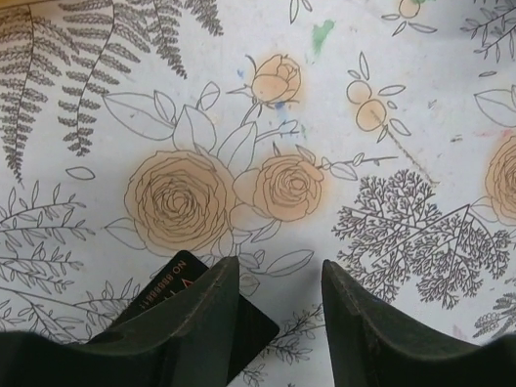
How far left or right should I steer the arm to line up with the card at column 177, row 272? I need it in centimetres. Return JSON. Count left as positive.
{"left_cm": 3.9}
